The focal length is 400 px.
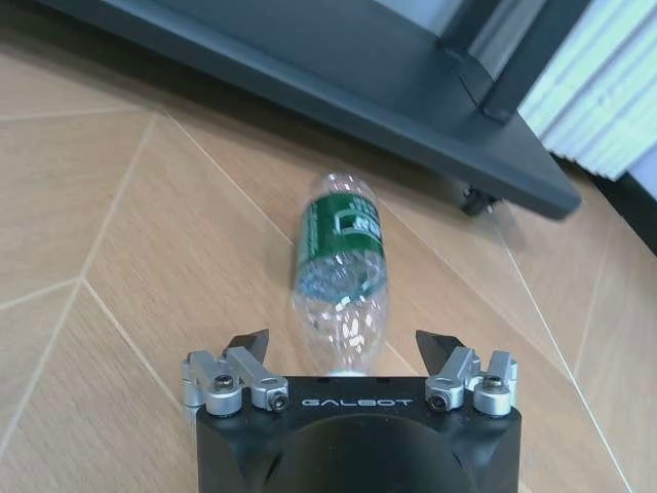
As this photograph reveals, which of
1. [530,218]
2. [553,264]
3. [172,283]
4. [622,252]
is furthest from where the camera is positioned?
[622,252]

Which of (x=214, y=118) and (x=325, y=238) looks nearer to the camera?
(x=325, y=238)

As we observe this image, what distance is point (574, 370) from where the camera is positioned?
0.372 m

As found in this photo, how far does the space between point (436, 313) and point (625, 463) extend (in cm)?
19.0

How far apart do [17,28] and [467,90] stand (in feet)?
1.558

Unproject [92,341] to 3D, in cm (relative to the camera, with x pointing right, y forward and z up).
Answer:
(-11.5, 20.0, -4.6)

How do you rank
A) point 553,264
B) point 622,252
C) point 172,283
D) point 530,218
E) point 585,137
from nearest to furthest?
1. point 172,283
2. point 553,264
3. point 530,218
4. point 622,252
5. point 585,137

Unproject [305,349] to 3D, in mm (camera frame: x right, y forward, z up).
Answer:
(-11, 245, -61)

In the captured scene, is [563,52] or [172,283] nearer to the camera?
[172,283]

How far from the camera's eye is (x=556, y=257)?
0.518 metres

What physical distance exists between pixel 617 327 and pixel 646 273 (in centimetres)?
24.2

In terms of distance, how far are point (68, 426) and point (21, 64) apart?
28.3 cm

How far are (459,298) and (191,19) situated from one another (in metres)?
0.316

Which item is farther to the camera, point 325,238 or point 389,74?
point 389,74

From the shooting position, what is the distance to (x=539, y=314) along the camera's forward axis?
0.409 meters

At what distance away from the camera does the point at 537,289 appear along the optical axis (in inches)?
17.31

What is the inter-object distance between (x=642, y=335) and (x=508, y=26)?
49.7 cm

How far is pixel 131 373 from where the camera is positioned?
0.199 m

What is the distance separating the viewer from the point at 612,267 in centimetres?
58.3

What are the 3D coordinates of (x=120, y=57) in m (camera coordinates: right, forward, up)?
(-0.187, 0.368, 0.178)

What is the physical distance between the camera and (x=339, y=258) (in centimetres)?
24.3

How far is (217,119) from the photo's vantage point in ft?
1.228

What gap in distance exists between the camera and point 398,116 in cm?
34.9
